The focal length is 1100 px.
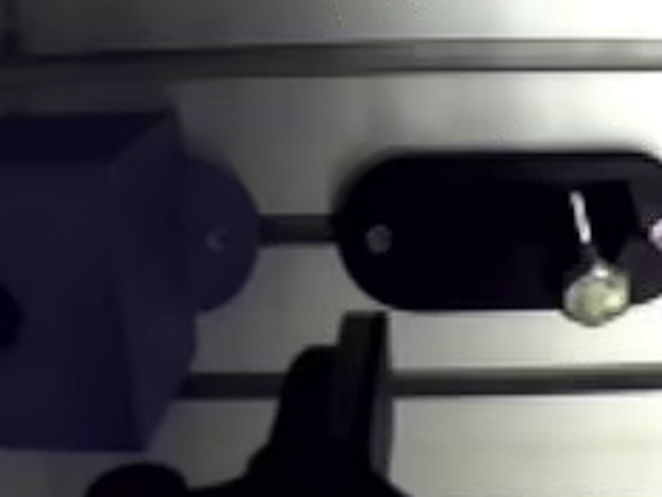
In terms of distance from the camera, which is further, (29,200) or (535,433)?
(535,433)

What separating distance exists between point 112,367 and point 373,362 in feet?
0.416

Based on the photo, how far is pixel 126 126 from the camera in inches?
11.37

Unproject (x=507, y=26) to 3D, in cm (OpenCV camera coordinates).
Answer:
(4.9, -6.2, 29.7)

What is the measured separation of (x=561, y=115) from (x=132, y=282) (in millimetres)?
129

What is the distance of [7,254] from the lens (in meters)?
0.256

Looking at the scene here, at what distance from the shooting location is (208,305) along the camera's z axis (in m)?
0.320

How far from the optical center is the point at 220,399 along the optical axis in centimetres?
34.2

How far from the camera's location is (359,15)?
0.300 metres

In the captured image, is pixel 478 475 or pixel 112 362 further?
pixel 478 475

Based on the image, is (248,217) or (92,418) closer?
(92,418)

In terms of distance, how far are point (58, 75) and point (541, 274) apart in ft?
0.501

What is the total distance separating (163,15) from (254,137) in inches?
1.74

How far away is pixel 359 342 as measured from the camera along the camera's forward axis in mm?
155

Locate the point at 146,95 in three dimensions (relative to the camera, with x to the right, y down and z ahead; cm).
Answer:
(-5.4, -4.4, 31.4)

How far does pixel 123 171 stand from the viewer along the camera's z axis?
0.258m

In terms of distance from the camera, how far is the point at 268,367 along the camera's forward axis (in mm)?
336
